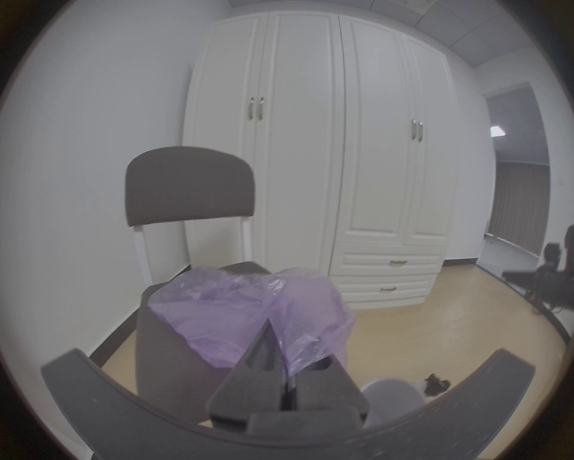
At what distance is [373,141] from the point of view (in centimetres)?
59.5

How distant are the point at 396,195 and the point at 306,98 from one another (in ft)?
2.037

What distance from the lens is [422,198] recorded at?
25.45 inches

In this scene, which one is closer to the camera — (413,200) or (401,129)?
(401,129)

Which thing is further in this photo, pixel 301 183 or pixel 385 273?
pixel 385 273

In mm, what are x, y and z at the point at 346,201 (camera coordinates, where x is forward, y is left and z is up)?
(682, -276, 137)

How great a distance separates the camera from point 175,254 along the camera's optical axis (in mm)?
919

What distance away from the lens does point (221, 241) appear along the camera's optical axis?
772mm

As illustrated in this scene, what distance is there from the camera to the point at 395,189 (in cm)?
64.9

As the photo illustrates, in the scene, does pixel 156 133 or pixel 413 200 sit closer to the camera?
pixel 156 133

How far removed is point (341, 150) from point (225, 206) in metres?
0.542

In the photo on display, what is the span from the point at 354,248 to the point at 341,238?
0.090 meters

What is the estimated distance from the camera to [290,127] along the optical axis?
1.981 feet

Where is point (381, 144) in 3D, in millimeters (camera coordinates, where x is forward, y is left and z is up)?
(595, -439, 403)

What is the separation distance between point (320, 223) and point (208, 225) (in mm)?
566

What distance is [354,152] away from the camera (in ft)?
2.025

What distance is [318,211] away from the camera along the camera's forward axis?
0.704 meters

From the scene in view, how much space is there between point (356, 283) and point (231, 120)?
3.441 ft

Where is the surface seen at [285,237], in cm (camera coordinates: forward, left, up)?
(74.8, 0.4, -3.4)

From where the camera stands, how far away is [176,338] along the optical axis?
0.669 feet

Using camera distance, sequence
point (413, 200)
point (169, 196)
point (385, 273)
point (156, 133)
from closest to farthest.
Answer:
point (169, 196)
point (156, 133)
point (413, 200)
point (385, 273)

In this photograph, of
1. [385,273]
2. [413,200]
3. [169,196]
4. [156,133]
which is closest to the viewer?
[169,196]

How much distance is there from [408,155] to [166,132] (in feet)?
3.927
